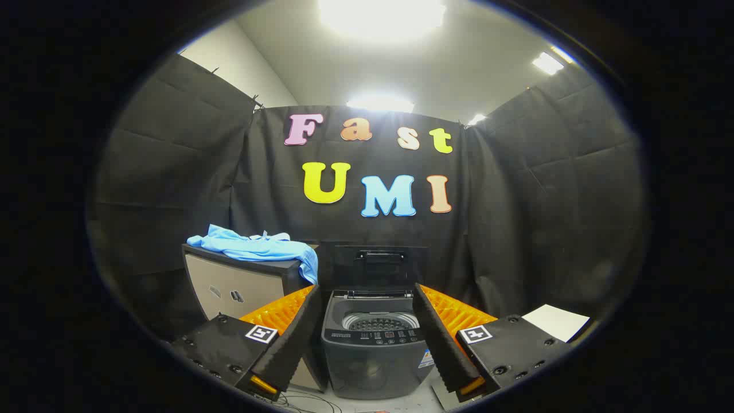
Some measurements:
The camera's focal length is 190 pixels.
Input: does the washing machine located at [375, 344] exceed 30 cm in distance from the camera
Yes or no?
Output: yes
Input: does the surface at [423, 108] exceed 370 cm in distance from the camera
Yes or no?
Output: no
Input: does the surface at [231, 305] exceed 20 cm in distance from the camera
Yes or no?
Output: yes
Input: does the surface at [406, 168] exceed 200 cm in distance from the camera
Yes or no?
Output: no
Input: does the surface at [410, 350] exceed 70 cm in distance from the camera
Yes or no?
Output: no
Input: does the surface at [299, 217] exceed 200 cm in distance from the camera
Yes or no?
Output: no
